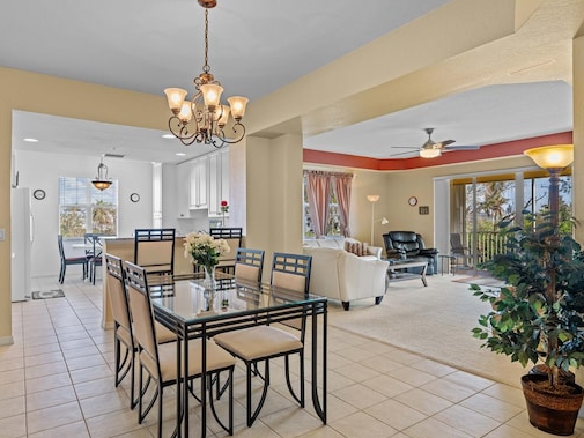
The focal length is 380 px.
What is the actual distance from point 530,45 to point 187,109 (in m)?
2.37

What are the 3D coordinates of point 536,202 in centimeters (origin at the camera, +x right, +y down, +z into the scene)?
(466, -31, 759)

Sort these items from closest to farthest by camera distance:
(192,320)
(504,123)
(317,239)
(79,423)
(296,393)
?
1. (192,320)
2. (79,423)
3. (296,393)
4. (504,123)
5. (317,239)

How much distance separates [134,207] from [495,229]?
8.08 metres

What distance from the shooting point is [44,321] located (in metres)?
4.40

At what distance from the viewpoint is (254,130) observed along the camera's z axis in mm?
4927

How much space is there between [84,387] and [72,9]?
2.73 meters

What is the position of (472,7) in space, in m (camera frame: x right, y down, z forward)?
(1.19, -1.41, 2.60)

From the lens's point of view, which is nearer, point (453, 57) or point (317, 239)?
point (453, 57)

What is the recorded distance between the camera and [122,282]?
7.36 ft

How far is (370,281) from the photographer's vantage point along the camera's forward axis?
5.51 meters

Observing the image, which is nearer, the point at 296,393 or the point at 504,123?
the point at 296,393

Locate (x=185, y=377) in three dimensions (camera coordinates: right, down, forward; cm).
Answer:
(-53, 79, 187)

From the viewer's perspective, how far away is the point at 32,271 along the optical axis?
7.59m

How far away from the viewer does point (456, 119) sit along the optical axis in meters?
5.84

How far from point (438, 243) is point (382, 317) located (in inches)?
187

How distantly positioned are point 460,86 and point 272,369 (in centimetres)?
283

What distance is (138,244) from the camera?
403 cm

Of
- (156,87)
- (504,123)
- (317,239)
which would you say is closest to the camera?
(156,87)

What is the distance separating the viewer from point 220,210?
6.38 metres

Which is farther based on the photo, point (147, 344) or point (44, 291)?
point (44, 291)

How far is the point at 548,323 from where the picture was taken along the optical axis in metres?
2.25

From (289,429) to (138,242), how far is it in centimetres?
261
